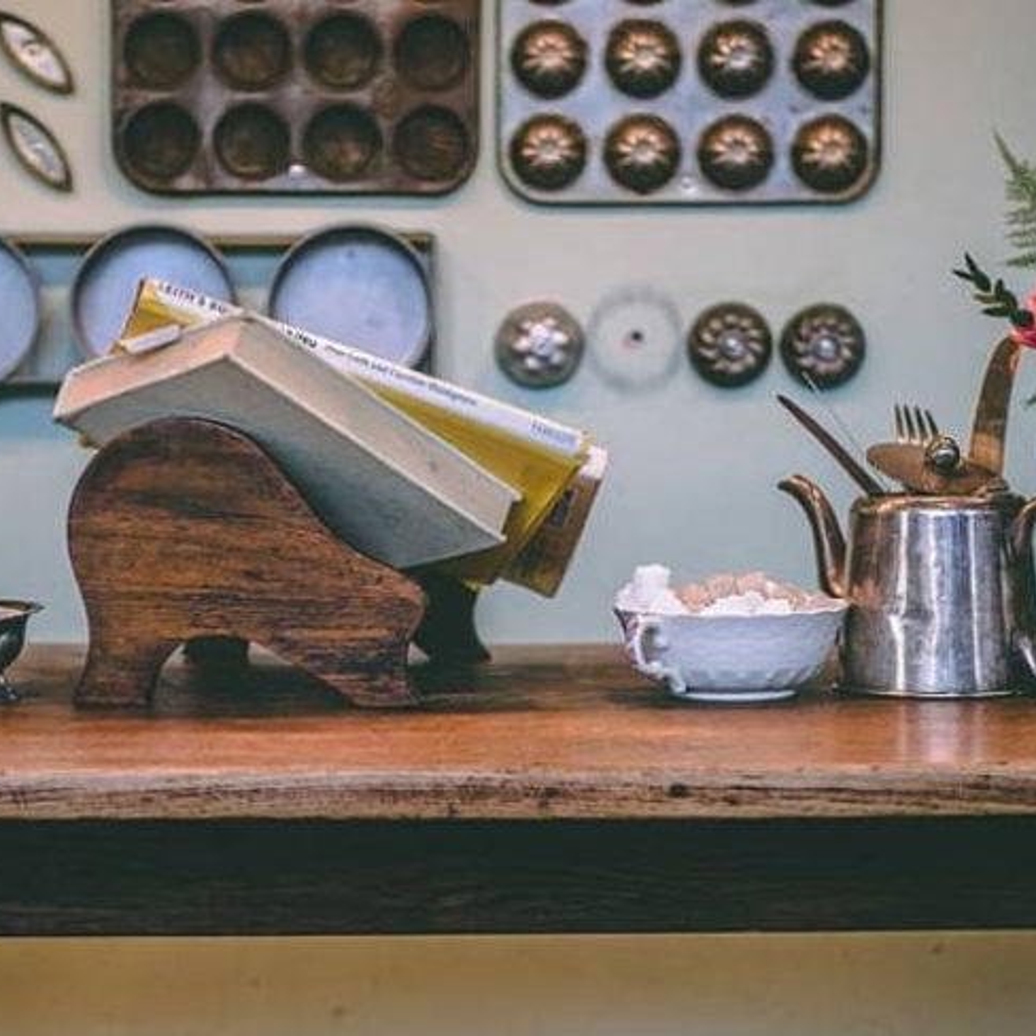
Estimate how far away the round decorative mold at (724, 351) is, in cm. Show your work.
Endpoints: (729, 301), (729, 389)
True size: about 14.0 cm
Size in pixels = 389 - 301 = 88 px
Focal length: about 2040 px
Distance from the camera = focal length * true size / size in pixels = 2040 * 14.0 / 88 = 324.5 cm
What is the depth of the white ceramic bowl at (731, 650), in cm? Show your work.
Endpoints: (624, 647), (840, 639)
True size: about 17.1 cm
Size in pixels = sqrt((840 - 624)^2 + (647 - 639)^2) = 216 px
Distance from the camera = focal length * true size / size in pixels = 2040 * 17.1 / 216 = 161.5 cm
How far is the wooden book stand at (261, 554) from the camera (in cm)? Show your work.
Endpoints: (77, 593), (426, 593)
True size: about 26.4 cm
Size in pixels = 426 - 77 = 349 px
Distance from the camera = focal length * true size / size in pixels = 2040 * 26.4 / 349 = 154.3 cm
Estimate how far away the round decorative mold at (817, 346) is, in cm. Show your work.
Endpoints: (777, 345), (867, 345)
True size: about 14.1 cm
Size in pixels = 867 - 777 = 90 px
Distance from the camera = focal length * true size / size in pixels = 2040 * 14.1 / 90 = 319.6 cm
